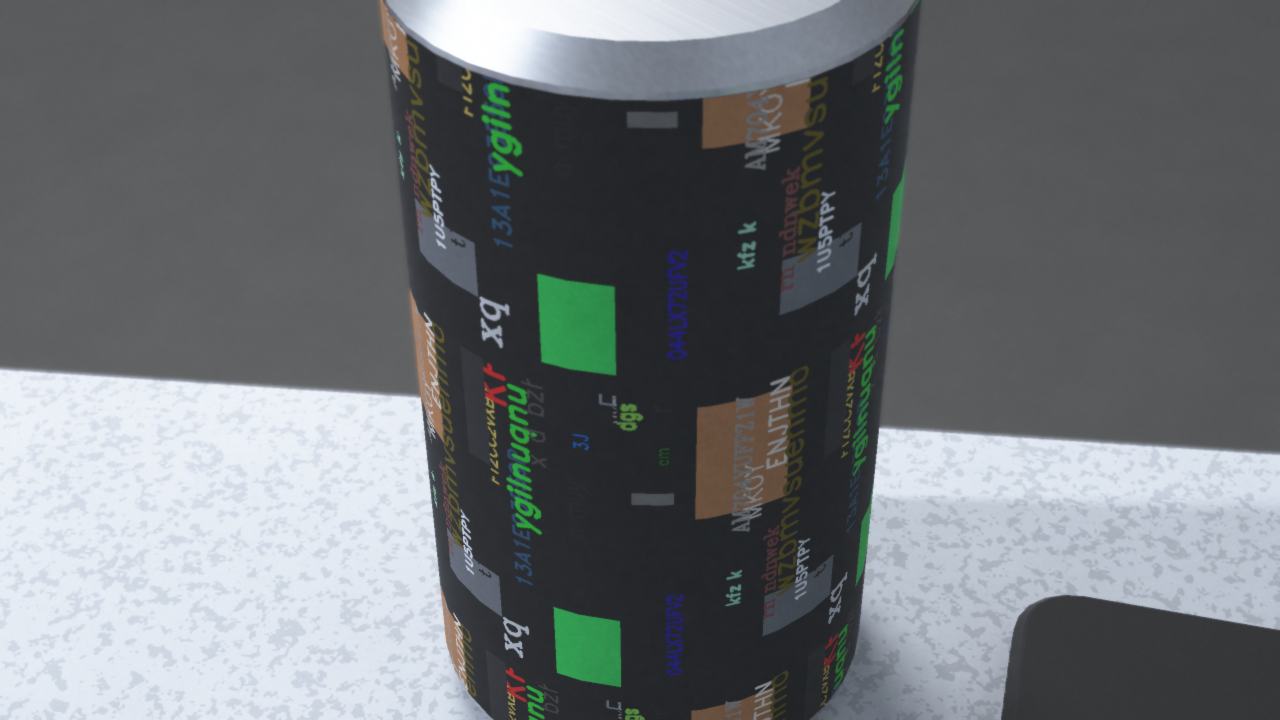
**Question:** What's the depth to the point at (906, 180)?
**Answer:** 60.3 in

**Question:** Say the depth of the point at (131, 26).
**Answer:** 69.1 in

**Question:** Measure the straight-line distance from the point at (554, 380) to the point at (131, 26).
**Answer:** 64.5 in

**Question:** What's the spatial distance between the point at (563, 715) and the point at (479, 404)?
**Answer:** 2.1 in

